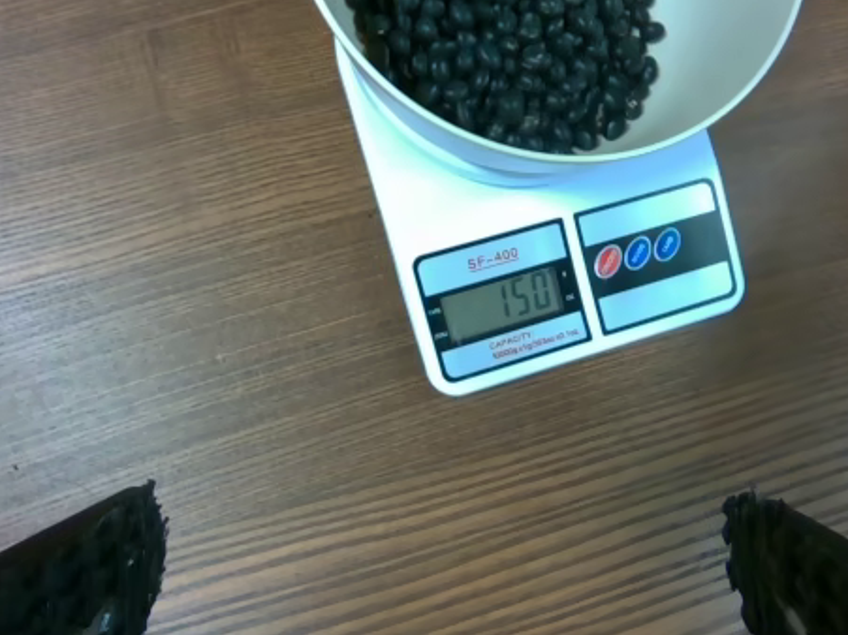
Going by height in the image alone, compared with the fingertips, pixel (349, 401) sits higher.
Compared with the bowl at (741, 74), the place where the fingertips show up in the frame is lower.
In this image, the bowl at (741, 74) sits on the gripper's right.
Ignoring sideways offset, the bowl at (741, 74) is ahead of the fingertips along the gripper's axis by 14.0 cm.
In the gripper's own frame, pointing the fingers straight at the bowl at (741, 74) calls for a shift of 9.2 cm to the right and 5.4 cm up.
